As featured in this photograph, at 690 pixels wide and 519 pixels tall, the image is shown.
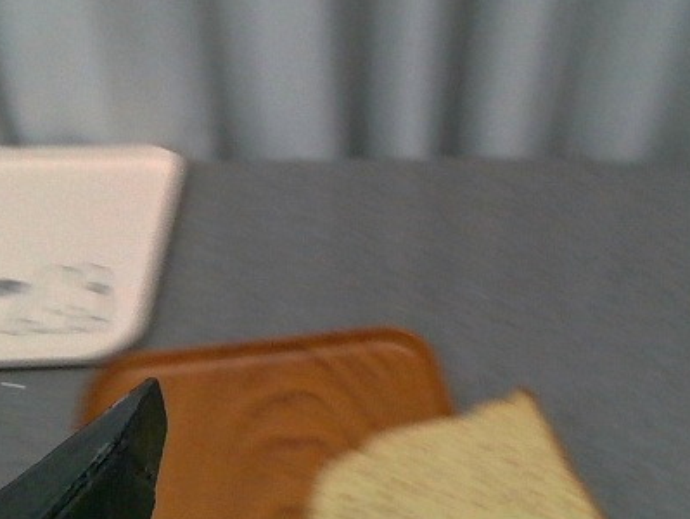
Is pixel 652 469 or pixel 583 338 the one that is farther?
pixel 583 338

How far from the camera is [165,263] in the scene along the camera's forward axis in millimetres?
539

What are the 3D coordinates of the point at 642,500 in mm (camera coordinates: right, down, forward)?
(168, 136, 382)

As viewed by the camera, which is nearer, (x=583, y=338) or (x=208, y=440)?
(x=208, y=440)

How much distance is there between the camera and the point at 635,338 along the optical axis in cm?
48.1

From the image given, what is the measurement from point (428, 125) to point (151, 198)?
265mm

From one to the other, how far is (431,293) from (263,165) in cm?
23.2

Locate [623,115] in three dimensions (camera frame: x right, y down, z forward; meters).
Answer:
(0.276, -0.143, 0.665)

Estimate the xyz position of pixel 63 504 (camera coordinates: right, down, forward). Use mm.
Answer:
(-30, 26, 76)

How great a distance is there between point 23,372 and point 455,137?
0.447m

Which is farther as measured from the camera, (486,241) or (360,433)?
(486,241)

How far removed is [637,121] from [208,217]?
0.421 m

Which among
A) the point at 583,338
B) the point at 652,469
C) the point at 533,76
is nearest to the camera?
the point at 652,469

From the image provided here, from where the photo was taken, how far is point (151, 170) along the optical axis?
63.9 centimetres

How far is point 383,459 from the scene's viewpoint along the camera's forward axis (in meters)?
0.374

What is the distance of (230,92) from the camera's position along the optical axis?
0.641m

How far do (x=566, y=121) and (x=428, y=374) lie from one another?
372 mm

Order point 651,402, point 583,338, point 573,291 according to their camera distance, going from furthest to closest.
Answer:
1. point 573,291
2. point 583,338
3. point 651,402

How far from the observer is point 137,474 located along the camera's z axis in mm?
91

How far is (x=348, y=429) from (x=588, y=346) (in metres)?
0.183

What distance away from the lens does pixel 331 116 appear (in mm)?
641

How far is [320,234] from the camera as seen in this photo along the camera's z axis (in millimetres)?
572

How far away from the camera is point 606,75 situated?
0.657 metres
